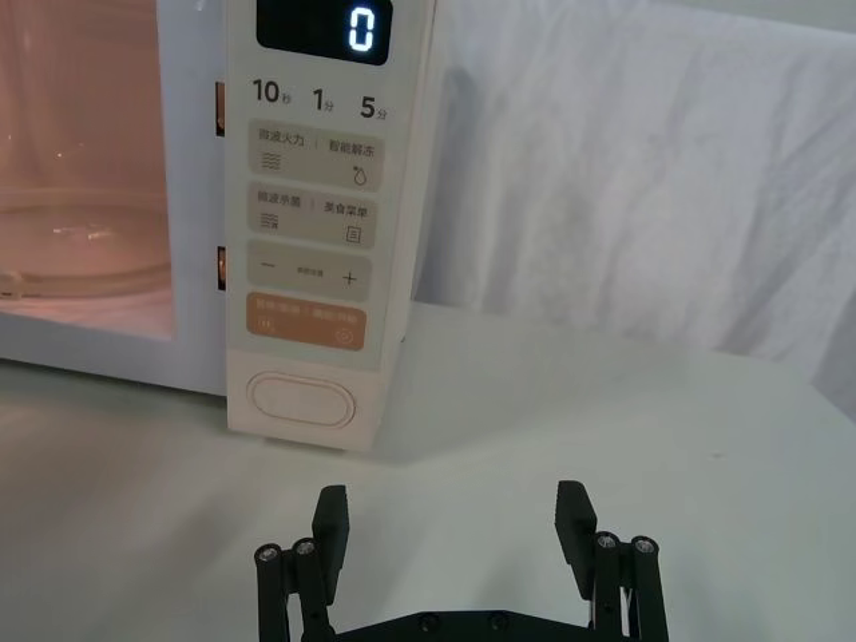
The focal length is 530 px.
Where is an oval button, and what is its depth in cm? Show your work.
Location: (304, 399)
Edges: (249, 392), (353, 408)
Apparent span = √((353 - 249)² + (408 - 392)²) = 105 px
Physical span ≈ 5.5 cm
Depth = focal length × physical span / apparent span = 530 × 5.5 / 105 = 27.8 cm
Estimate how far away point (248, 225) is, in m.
0.24
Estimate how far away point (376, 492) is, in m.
0.28
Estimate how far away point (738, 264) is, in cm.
56.3
